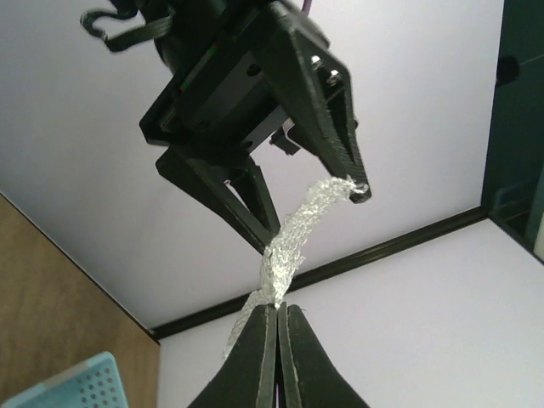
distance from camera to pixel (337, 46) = 57.0 cm.
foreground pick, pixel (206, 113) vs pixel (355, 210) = Pixel (206, 113).
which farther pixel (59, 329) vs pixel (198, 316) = Pixel (198, 316).
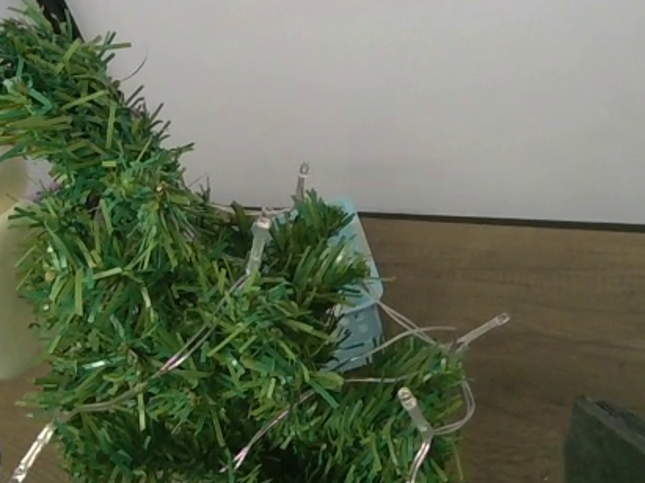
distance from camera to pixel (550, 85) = 66.5 cm.
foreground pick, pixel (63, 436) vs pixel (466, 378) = Pixel (63, 436).
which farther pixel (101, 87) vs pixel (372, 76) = Pixel (372, 76).
